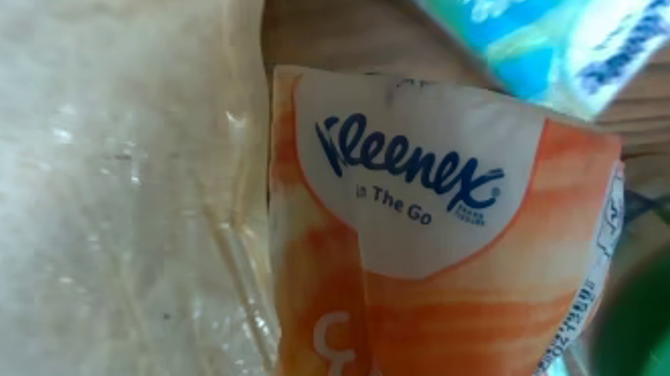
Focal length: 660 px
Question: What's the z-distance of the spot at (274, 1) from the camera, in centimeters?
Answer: Close to 18.8 cm.

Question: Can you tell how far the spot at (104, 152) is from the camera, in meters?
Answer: Maybe 0.170 m.

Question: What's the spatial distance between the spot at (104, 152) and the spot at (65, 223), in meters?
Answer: Somewhere around 0.023 m.

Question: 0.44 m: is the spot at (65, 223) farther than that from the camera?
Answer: No

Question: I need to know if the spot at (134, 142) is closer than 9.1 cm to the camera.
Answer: No

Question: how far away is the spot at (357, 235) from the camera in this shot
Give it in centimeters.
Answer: Approximately 9.0 cm.

